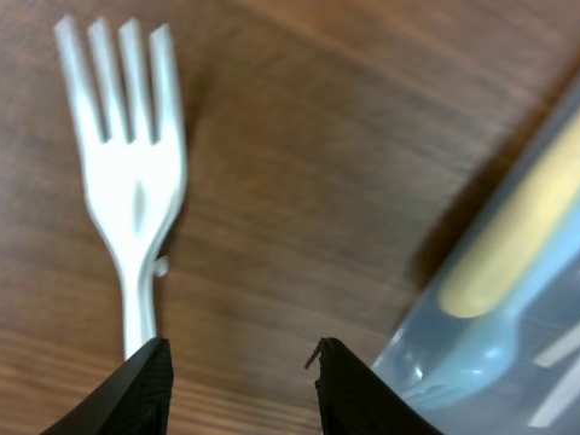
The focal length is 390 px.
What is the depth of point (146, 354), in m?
0.08
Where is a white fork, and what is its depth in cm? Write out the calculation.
Position in the image: (133, 156)
Edge pixels: (85, 189), (186, 171)
Size in pixels = √((186 - 85)² + (189 - 171)²) = 103 px
Real size ≈ 2.9 cm
Depth = focal length · real size / size in pixels = 390 · 2.9 / 103 = 11.0 cm
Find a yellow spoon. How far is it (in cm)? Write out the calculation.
Position in the image: (506, 247)
Edge pixels: (529, 172), (570, 204)
Size in pixels = √((570 - 529)² + (204 - 172)²) = 52 px
Real size ≈ 1.6 cm
Depth = focal length · real size / size in pixels = 390 · 1.6 / 52 = 12.0 cm
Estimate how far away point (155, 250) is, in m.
0.12
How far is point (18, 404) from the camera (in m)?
0.14
